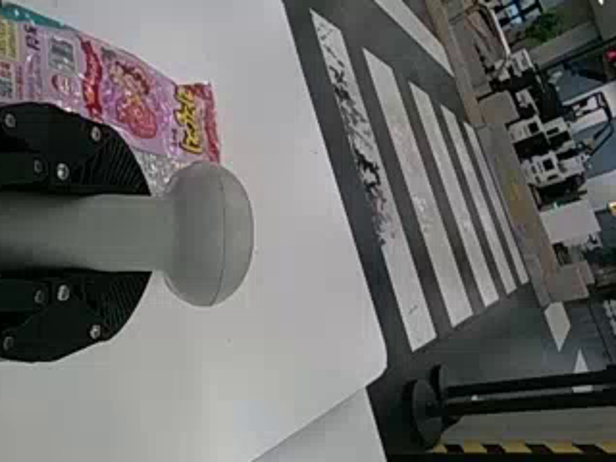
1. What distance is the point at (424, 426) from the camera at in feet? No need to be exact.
7 feet
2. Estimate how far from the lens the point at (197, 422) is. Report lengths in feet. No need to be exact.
1 foot
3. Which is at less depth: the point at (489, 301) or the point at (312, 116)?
The point at (312, 116)
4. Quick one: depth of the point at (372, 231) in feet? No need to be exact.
8 feet
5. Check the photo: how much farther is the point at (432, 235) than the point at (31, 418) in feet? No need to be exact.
10 feet
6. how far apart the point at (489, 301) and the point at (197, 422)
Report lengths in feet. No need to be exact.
13 feet
